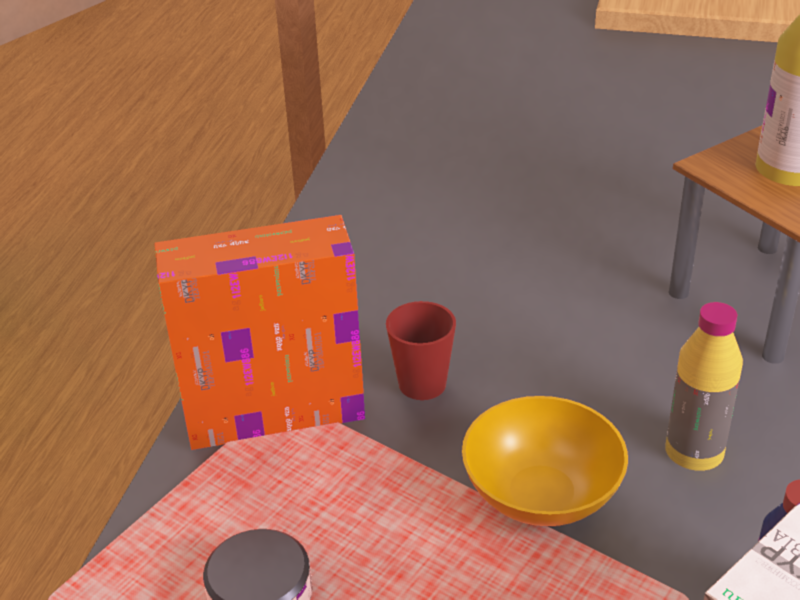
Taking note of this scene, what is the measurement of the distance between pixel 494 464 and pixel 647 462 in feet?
0.463

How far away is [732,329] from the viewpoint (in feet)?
3.137

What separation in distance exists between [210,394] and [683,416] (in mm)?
420

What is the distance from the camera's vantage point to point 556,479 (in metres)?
1.024

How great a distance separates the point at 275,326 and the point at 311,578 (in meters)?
0.219

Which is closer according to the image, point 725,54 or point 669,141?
point 669,141

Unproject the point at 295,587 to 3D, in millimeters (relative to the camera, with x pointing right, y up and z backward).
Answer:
(-82, -225, -901)

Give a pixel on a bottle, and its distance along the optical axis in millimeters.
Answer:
(705, 390), 979 millimeters

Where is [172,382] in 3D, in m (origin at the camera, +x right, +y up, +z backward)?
(-0.431, -0.156, -2.186)

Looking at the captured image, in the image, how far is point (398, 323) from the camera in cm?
111.5

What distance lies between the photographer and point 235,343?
1.012 m

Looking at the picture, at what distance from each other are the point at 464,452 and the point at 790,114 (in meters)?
0.437

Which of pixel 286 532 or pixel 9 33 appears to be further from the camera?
pixel 9 33

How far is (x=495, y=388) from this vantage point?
3.711 feet

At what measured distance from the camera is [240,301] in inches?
38.83

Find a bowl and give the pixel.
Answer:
(544,459)

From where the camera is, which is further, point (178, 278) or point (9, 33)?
point (9, 33)

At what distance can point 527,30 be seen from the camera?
5.818ft

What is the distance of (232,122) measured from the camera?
9.780 ft
